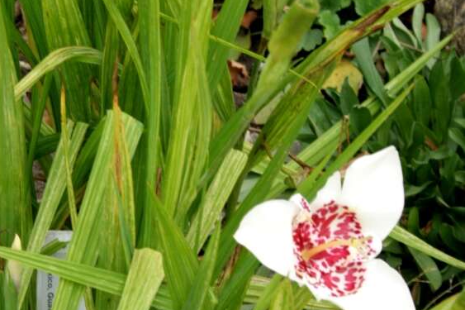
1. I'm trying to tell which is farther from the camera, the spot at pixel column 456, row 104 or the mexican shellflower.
the spot at pixel column 456, row 104
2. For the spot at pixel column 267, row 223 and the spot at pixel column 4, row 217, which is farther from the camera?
the spot at pixel column 4, row 217
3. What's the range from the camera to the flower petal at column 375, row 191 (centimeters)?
102.1 cm
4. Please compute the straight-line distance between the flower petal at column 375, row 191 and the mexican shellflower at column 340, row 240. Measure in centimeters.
3.9 cm
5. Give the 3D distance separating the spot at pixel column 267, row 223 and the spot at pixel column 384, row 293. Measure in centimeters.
9.1 cm
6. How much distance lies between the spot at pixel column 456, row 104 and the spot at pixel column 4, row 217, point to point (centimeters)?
52.6 cm
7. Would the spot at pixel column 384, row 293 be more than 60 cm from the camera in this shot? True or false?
true
